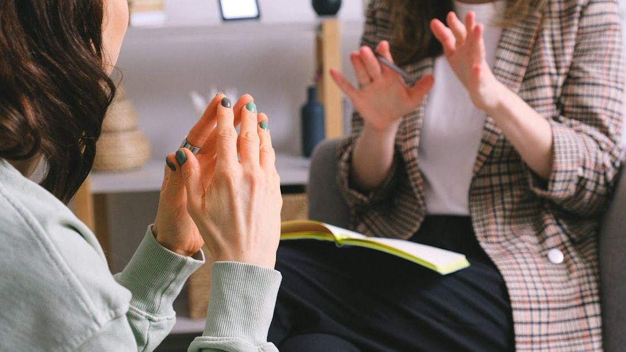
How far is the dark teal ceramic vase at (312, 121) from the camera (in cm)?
211.5
